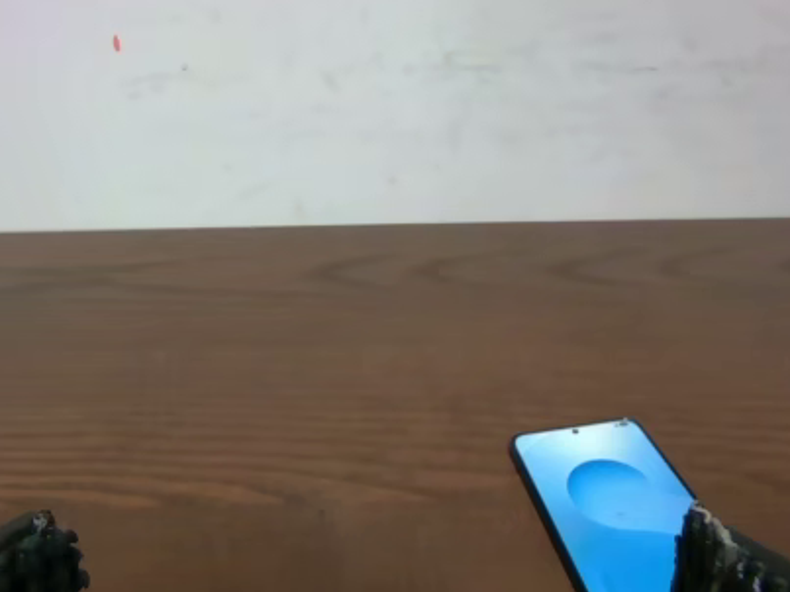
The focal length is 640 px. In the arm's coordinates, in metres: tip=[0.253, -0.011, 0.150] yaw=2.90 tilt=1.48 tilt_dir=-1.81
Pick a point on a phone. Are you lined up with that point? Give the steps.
Phone: pixel (608, 493)
Spot straight below the gripper: below the picture
Offset right in the picture ≈ 0.109 m
Offset up in the picture ≈ 0.160 m
Picture right, in the arm's axes = (cos(yaw), sin(yaw)) = (cos(2.90), sin(2.90)) = (-0.971, 0.239)
Picture up, in the arm's axes = (-sin(yaw), cos(yaw)) = (-0.239, -0.971)
Move = offset right * picture right + offset up * picture up = 0.109 * (-0.971, 0.239) + 0.160 * (-0.239, -0.971) = (-0.144, -0.129) m
Goal = tip + move = (0.253, -0.011) + (-0.144, -0.129) = (0.109, -0.140) m
Length of the move = sqrt((-0.144)^2 + (-0.129)^2) = 0.193 m
Lined up (within 0.02 m)? 0.193 >= 0.02, so no
